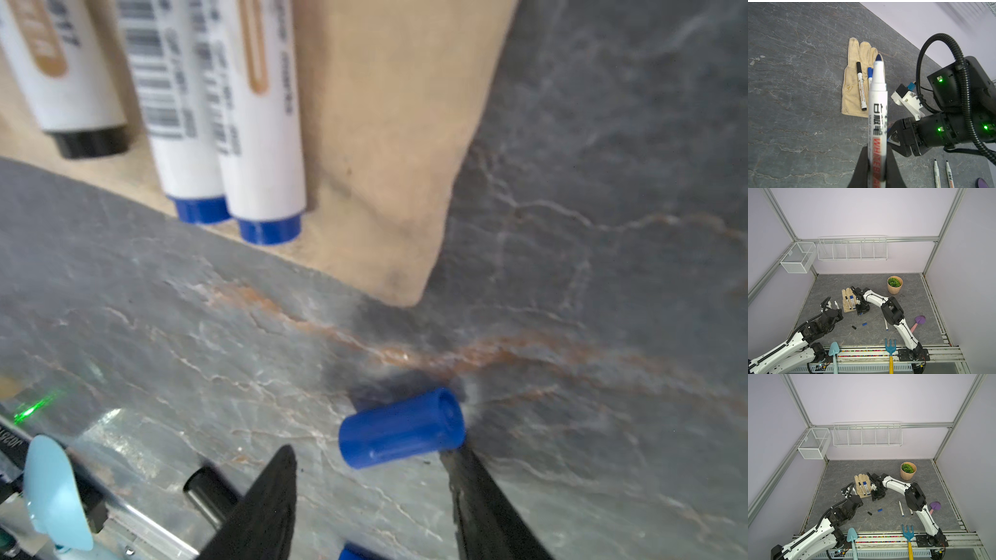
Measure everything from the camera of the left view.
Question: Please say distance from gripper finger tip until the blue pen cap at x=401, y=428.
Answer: I'd put it at 2.0 cm.

